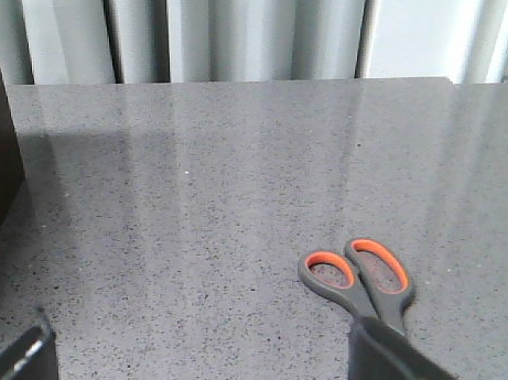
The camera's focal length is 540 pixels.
### Measure the width of the scissors from the image.
about 82 mm

